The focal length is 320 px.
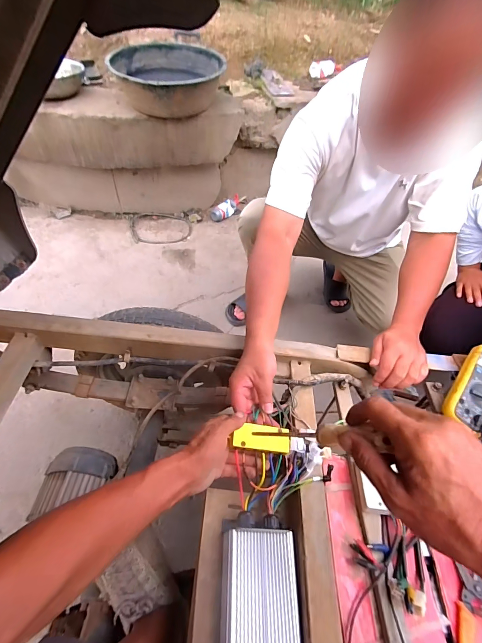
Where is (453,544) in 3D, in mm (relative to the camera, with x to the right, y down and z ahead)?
(144, 151, 218)

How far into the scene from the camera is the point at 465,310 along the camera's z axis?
970mm

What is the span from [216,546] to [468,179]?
2.803 ft

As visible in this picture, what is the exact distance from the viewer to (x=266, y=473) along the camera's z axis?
1.629ft

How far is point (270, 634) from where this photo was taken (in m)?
0.391

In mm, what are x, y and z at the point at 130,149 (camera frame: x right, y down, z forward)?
(-471, -732, 1369)

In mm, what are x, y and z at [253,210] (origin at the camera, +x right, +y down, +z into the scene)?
(37, -316, 919)

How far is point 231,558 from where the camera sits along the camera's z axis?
431 mm

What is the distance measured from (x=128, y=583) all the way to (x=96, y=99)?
1.618 metres

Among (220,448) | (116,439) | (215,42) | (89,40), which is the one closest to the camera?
(220,448)

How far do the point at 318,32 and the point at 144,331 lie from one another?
6.862ft

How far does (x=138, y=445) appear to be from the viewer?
0.690 meters

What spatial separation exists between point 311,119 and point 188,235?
3.245 feet

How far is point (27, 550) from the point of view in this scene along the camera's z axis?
0.849ft

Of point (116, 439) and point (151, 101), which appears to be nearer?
point (116, 439)

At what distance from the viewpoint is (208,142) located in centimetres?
139.4

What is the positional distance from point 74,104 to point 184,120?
433mm

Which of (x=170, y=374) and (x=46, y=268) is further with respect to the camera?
(x=46, y=268)

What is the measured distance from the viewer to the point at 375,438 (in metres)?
0.280

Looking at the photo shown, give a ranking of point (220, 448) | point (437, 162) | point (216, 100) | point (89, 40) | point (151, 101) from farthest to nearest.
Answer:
point (89, 40)
point (216, 100)
point (151, 101)
point (437, 162)
point (220, 448)

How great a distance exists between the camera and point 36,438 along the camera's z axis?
3.199ft

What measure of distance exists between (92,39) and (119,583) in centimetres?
199.9
